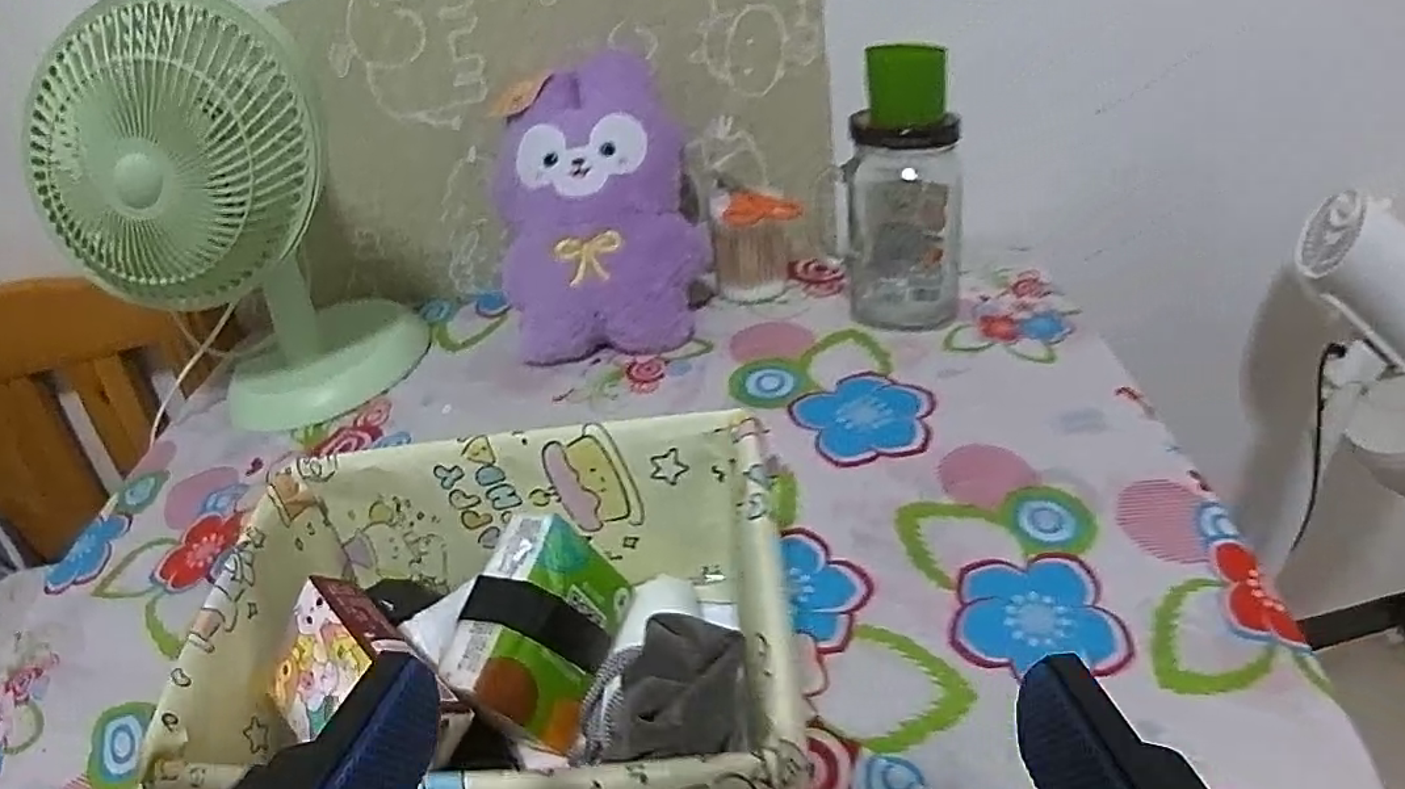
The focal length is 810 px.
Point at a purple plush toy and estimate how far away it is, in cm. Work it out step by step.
Location: (604, 257)
Opposite edges: (502, 218), (680, 196)
Size in the image = sqrt((680 - 502)^2 + (218 - 196)^2) = 179 px
Real size ≈ 12.3 cm
Distance = focal length * real size / size in the image = 810 * 12.3 / 179 = 55.7 cm
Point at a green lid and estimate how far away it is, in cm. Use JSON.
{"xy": [904, 74], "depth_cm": 44.7}
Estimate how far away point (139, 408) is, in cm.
67.5
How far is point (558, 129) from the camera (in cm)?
52.0
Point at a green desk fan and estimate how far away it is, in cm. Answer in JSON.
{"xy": [175, 139], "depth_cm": 35.4}
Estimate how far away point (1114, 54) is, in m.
0.55
